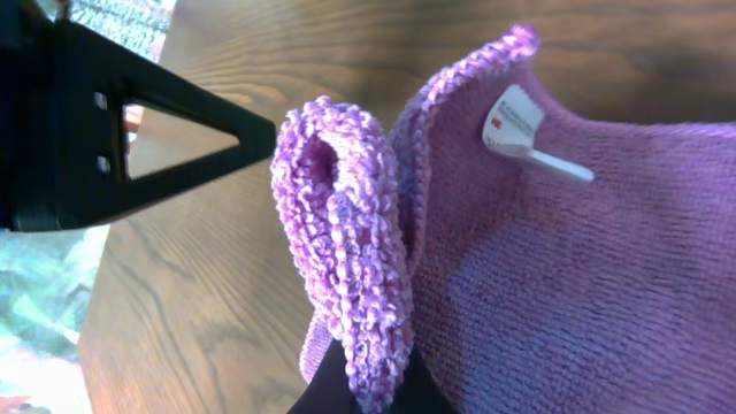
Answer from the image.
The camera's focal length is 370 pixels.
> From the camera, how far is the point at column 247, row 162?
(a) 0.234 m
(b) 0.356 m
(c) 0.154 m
c
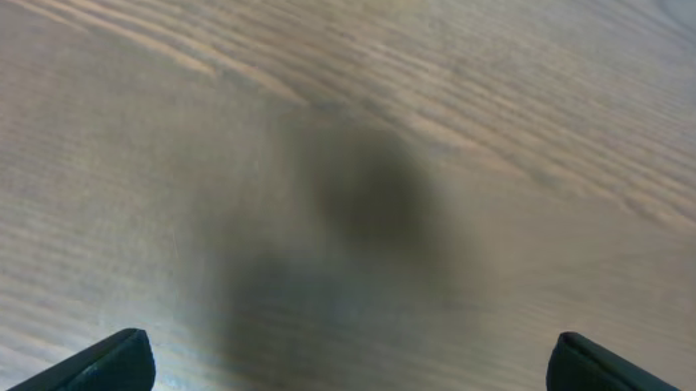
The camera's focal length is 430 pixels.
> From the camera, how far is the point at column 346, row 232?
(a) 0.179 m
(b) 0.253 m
b
